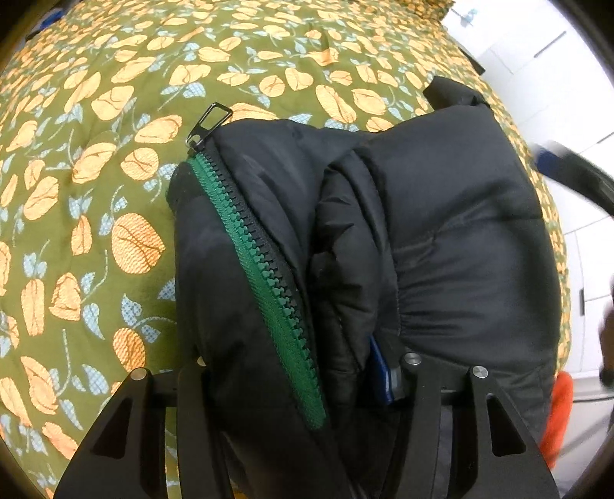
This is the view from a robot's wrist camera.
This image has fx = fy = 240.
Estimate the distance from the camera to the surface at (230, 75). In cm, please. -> Approximately 16.4 cm
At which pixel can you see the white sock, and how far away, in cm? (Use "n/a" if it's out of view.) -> n/a
